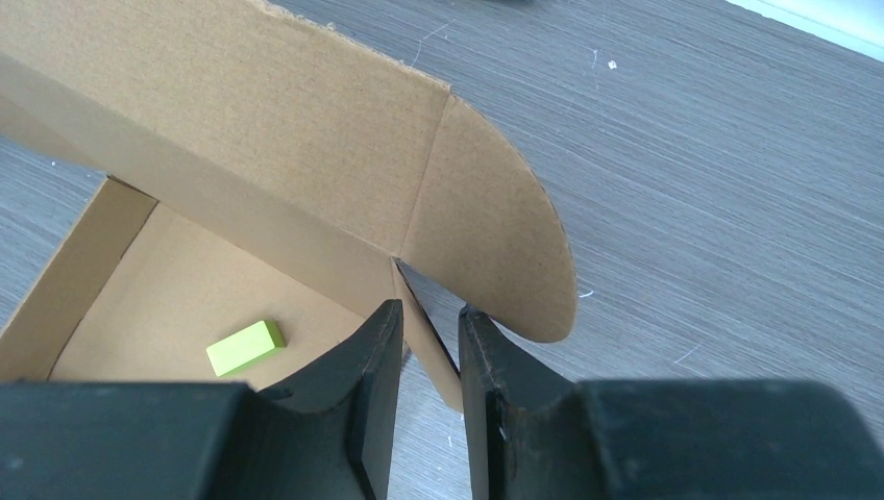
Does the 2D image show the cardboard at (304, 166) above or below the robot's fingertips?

above

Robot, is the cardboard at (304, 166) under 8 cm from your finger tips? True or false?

true

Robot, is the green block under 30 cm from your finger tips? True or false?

true

